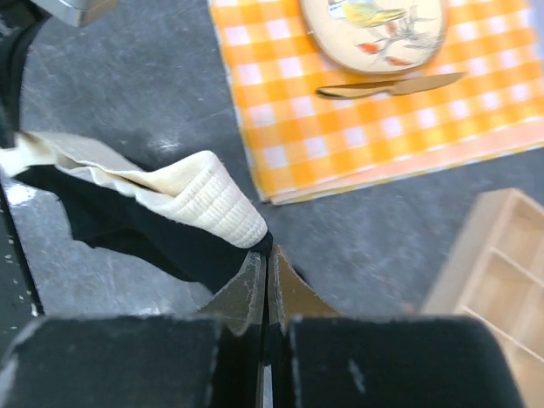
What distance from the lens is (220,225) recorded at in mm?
130

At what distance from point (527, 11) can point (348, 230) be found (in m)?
0.422

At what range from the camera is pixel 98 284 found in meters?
0.346

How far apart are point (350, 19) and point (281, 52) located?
3.96 inches

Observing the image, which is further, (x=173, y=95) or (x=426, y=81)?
(x=426, y=81)

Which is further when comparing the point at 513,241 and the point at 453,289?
the point at 513,241

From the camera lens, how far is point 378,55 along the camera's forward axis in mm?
425

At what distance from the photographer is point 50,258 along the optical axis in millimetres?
340

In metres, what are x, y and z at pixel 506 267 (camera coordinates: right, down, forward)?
(0.278, 0.075, 0.399)

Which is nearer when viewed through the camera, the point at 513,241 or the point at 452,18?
the point at 513,241

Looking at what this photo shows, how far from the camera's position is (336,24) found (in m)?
0.418

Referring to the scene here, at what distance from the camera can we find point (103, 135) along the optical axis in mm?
363

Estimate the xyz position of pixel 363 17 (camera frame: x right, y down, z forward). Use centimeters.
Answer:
(11.5, -23.5, 42.7)

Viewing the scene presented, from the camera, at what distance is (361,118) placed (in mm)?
418

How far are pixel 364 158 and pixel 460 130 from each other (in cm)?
14.6

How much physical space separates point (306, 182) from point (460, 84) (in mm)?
260

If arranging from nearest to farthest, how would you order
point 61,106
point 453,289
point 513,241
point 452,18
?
1. point 61,106
2. point 453,289
3. point 513,241
4. point 452,18

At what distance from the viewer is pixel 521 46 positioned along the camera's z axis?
1.570ft

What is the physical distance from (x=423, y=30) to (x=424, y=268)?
30.6cm

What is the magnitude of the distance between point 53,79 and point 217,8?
0.650 feet

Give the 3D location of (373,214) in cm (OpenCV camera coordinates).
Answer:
(12.3, 1.2, 41.2)

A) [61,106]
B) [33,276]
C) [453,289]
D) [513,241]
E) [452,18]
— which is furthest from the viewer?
[452,18]

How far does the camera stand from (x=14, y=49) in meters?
0.192
